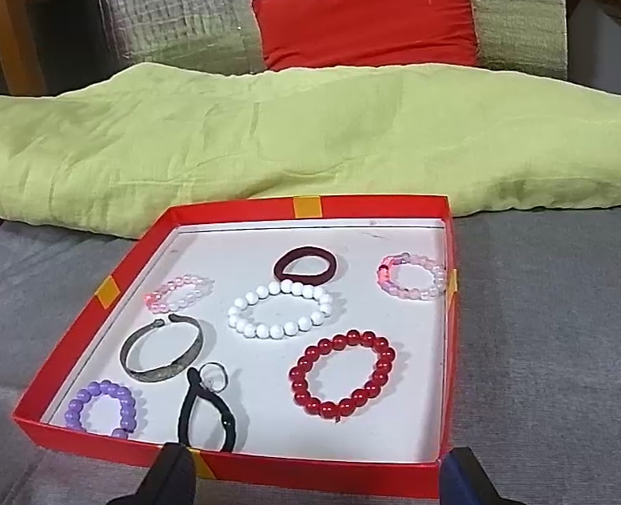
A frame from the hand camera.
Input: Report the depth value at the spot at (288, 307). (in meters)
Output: 0.348 m
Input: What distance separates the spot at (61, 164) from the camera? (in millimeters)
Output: 471 mm
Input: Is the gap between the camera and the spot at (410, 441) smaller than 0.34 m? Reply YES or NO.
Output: YES
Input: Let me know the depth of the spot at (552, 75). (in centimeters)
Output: 86.7 cm
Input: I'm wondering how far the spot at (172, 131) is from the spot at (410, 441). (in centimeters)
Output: 39.2 cm
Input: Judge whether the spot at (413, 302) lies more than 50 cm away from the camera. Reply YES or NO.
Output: NO
